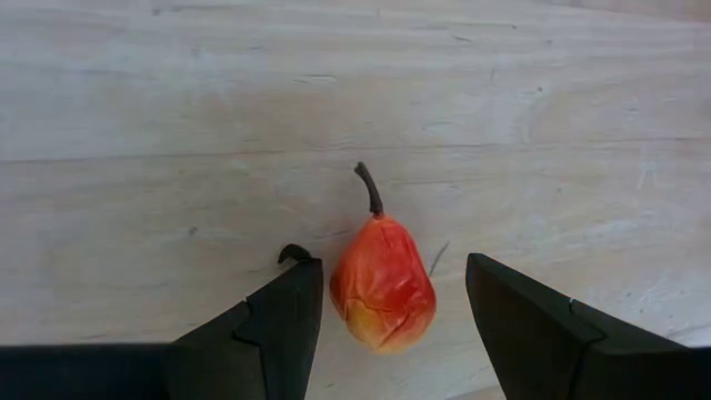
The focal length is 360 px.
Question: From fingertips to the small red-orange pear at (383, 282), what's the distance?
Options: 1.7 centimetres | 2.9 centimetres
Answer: 1.7 centimetres

